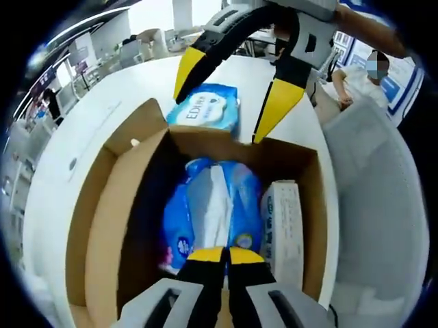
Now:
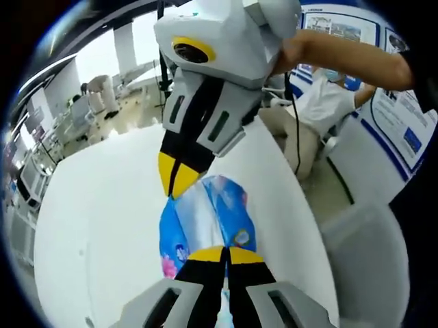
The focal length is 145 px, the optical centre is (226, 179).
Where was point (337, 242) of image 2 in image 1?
[337, 136]
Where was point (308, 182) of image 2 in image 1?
hidden
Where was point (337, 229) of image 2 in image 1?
[336, 125]
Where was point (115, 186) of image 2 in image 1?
[163, 73]
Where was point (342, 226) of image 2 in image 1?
[341, 121]
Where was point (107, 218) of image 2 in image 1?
[148, 86]
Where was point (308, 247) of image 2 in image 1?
[308, 128]
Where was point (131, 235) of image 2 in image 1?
[165, 90]
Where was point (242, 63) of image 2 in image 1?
out of view
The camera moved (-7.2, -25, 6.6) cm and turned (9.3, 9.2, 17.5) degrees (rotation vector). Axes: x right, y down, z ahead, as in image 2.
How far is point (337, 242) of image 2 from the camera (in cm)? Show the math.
In image 1: (337, 136)
Lens distortion: too large to triangulate
Depth by eye ≈ 22.4 cm
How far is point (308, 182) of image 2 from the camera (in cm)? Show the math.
In image 1: hidden, so can't triangulate
Depth by eye ≈ 126.2 cm
